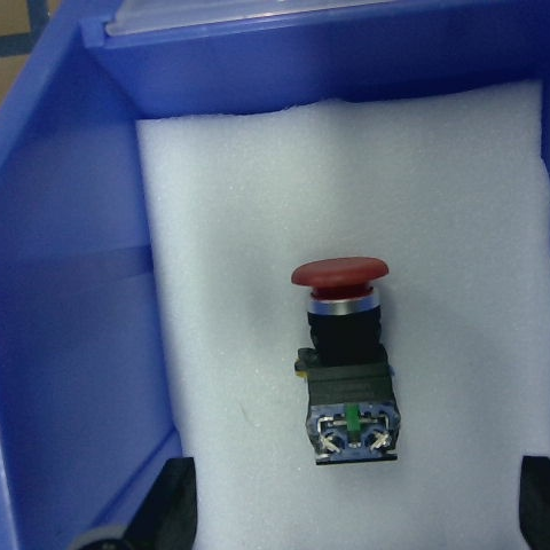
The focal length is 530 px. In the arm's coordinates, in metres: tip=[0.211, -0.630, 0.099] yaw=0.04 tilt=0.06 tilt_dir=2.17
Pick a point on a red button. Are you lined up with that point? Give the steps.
Red button: pixel (339, 277)
Going straight down, the gripper lands at: (358, 418)
Offset right in the picture ≈ -0.007 m
Offset up in the picture ≈ 0.055 m
Picture right, in the arm's axes = (cos(yaw), sin(yaw)) = (cos(0.04), sin(0.04)) = (0.999, 0.040)
Picture up, in the arm's axes = (-sin(yaw), cos(yaw)) = (-0.040, 0.999)
Move = offset right * picture right + offset up * picture up = -0.007 * (0.999, 0.040) + 0.055 * (-0.040, 0.999) = (-0.009, 0.055) m
Goal = tip + move = (0.211, -0.630) + (-0.009, 0.055) = (0.202, -0.575) m
Length of the move = sqrt((-0.009)^2 + 0.055^2) = 0.056 m
Lined up (within 0.02 m)? 0.056 >= 0.02, so no
